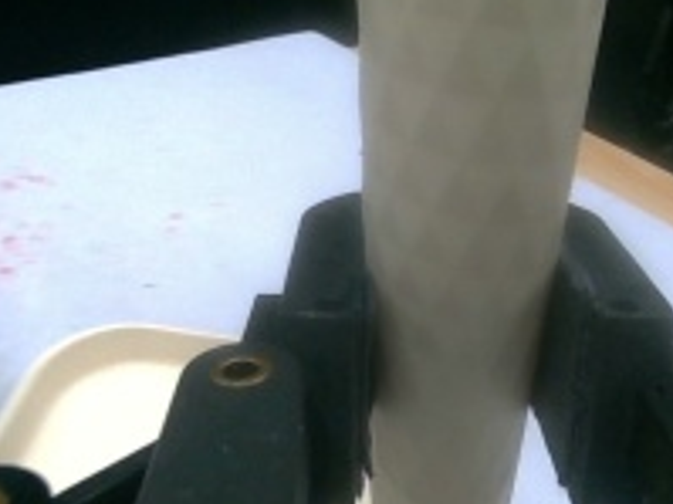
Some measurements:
What distance is there between pixel [5, 21] and pixel [289, 11]?
(A) 19.0 in
(B) 5.1 in
(C) 2.6 in
(D) 9.8 in

A

At what distance from the camera does pixel [289, 11] appear?
(A) 202.5 in
(B) 100.3 in
(C) 49.7 in
(D) 24.6 in

C

Which one is farther, camera-wise: pixel [647, 72] or pixel [52, 387]?
(A) pixel [52, 387]
(B) pixel [647, 72]

B

